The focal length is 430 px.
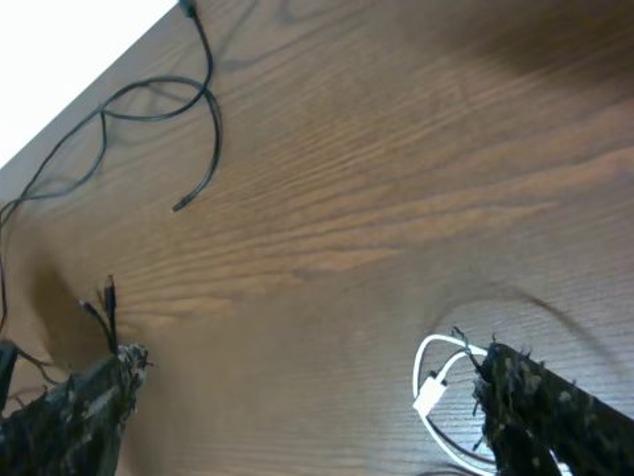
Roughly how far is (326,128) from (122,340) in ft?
1.20

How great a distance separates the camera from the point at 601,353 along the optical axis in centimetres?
26.3

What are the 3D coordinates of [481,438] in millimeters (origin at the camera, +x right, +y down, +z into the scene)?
(111, 136, 297)

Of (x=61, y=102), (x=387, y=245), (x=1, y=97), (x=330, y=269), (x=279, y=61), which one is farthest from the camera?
(x=61, y=102)

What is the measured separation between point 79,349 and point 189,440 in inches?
9.23

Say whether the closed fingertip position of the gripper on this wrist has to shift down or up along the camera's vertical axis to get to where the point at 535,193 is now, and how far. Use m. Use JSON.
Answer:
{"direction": "up", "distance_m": 0.063}

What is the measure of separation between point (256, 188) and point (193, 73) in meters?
0.17

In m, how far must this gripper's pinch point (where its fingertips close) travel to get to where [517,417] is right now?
0.05

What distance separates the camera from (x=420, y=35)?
0.33 meters

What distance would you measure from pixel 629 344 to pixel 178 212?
0.41 metres

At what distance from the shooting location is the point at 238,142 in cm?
42.5

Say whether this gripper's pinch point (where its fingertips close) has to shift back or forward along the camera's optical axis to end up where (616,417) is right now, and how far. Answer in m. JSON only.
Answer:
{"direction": "back", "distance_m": 0.028}

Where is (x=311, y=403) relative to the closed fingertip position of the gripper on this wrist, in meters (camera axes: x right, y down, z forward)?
(0.000, 0.109, 0.275)

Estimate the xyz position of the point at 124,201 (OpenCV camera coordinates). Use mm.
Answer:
(-242, -46, 525)

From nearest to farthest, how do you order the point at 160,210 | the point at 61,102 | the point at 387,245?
the point at 387,245
the point at 160,210
the point at 61,102

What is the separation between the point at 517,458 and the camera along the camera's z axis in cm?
8.7

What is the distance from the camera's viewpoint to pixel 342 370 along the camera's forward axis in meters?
0.35

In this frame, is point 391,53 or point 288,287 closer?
point 391,53

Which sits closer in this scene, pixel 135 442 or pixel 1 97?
pixel 135 442

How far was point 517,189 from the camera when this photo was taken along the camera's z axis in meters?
0.29

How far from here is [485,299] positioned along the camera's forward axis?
0.980 ft

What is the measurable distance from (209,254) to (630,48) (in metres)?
0.37

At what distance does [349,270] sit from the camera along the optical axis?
35.4 centimetres

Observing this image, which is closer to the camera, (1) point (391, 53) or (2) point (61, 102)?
(1) point (391, 53)

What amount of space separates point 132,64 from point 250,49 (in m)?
0.20

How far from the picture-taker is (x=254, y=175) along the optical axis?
0.41 m

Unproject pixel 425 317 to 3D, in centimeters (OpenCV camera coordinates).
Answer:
(7.9, 5.9, 32.0)
